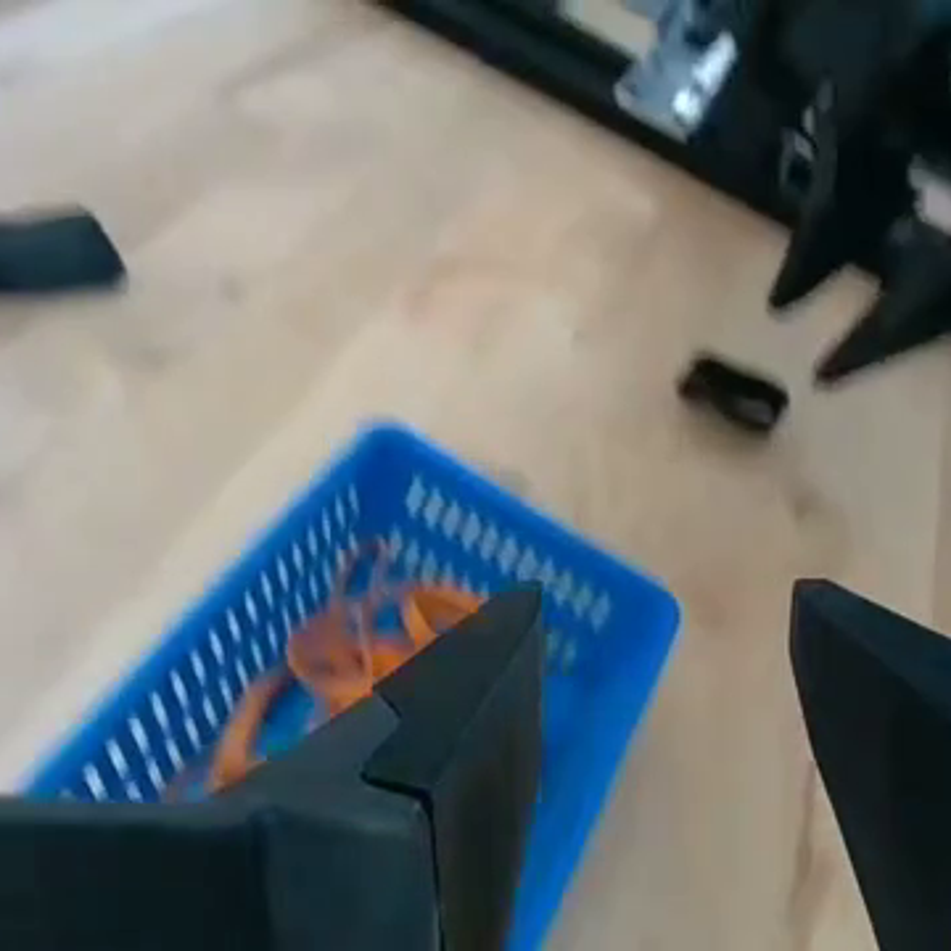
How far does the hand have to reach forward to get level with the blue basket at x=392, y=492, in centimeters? Around 16.3 cm to go.
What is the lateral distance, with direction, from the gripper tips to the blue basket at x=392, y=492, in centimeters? Looks like 7.5 cm to the left.
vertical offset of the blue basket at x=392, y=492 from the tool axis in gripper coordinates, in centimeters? Move the gripper 4.2 cm down.
